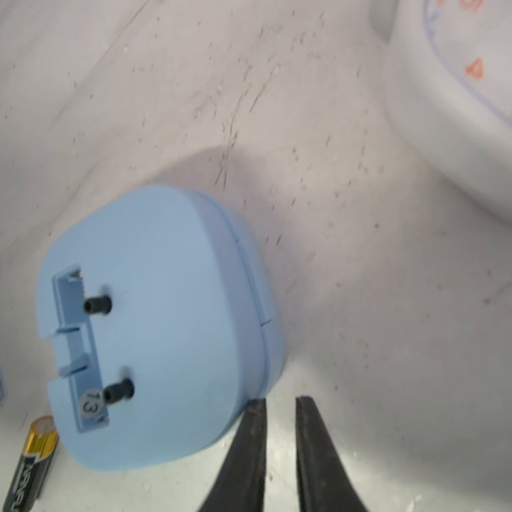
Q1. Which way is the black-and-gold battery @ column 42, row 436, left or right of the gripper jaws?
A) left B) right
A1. A)

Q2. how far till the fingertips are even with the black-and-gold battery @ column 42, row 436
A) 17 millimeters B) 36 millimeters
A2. B)

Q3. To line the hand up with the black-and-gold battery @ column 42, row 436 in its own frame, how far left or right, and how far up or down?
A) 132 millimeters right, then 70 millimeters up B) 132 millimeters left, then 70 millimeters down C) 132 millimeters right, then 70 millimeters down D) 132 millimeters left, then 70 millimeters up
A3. B)

